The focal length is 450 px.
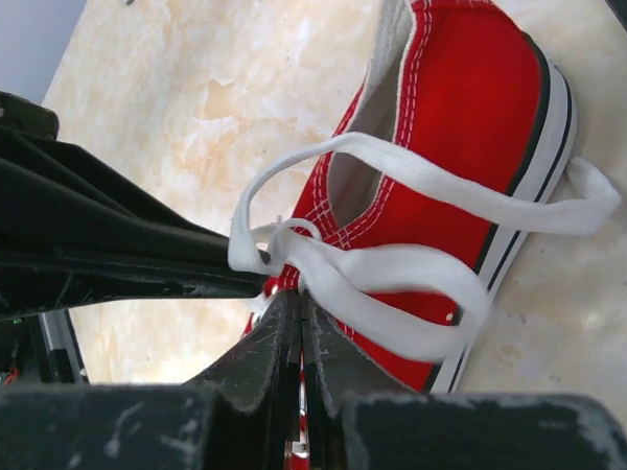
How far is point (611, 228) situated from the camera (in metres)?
0.150

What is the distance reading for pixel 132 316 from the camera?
33.8 cm

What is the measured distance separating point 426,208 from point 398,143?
0.022 m

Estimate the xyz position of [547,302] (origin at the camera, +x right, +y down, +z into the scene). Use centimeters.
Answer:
(8.3, 2.4, 15.9)

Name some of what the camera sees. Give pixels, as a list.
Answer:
- lace [361,276]

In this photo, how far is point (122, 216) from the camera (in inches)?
4.25

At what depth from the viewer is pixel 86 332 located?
381 mm

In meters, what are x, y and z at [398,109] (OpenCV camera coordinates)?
(0.026, -0.039, 0.140)

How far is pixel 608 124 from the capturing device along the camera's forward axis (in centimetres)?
15.6

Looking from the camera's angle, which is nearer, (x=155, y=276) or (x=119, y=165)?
(x=155, y=276)

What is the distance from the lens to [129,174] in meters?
0.378

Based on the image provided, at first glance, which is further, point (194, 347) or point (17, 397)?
point (194, 347)

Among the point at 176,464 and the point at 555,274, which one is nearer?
the point at 176,464

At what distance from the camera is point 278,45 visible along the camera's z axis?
0.916 ft

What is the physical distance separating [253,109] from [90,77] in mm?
279

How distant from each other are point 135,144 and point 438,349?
33.3 centimetres

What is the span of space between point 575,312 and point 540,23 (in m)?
0.113

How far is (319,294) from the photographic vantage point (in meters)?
0.122
